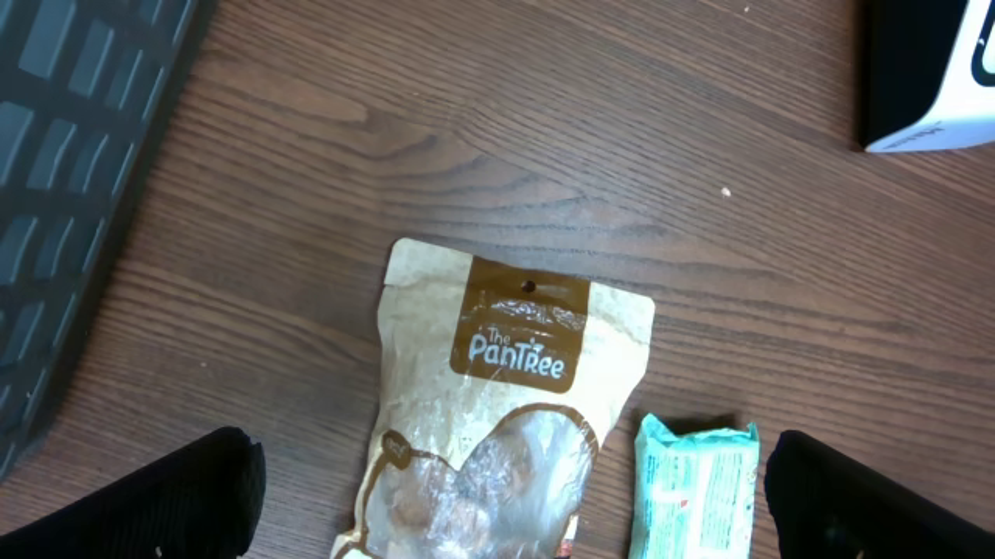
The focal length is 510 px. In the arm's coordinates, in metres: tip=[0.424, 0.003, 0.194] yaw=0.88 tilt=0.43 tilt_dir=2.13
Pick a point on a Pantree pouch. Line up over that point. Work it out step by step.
Pantree pouch: at (516, 343)
Where the gripper would land: (450, 328)
Offset right in the picture ≈ 0.035 m
Offset up in the picture ≈ -0.008 m
Picture right, in the arm's axes = (cos(yaw), sin(yaw)) = (cos(0.88), sin(0.88)) = (0.637, 0.771)
Picture up, in the arm's axes = (-sin(yaw), cos(yaw)) = (-0.771, 0.637)
Move = offset right × picture right + offset up × picture up = 0.035 × (0.637, 0.771) + (-0.008) × (-0.771, 0.637) = (0.028, 0.022) m
New position = tip + move = (0.424, 0.003) + (0.028, 0.022) = (0.452, 0.025) m
Length of the move = √(0.028² + 0.022²) = 0.036 m
Lined up before the move (within 0.02 m)? 0.036 ≥ 0.02, so no
